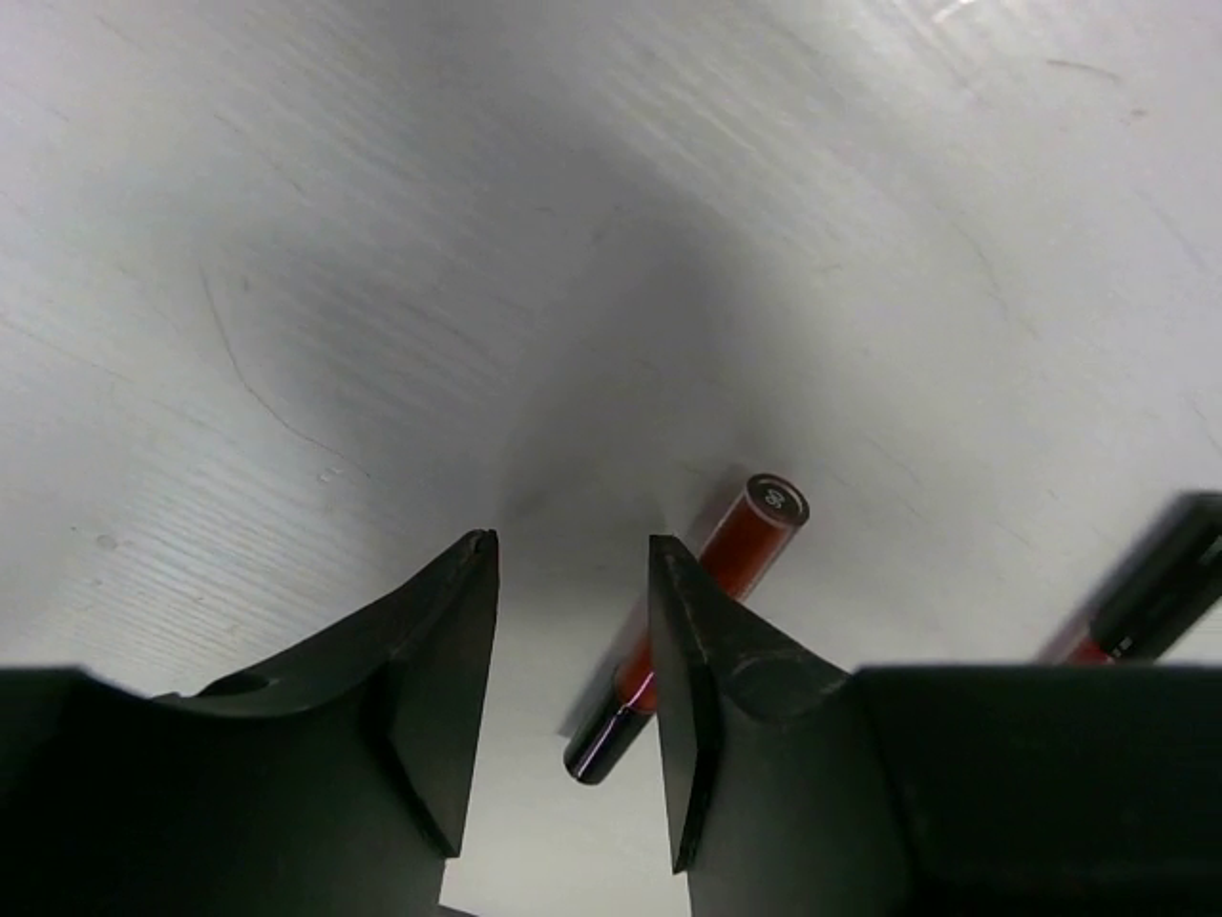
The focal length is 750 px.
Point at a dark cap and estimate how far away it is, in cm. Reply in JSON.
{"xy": [613, 725], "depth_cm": 18.2}
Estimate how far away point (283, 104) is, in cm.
10.2
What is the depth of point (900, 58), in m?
0.096
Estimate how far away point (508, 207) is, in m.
0.111
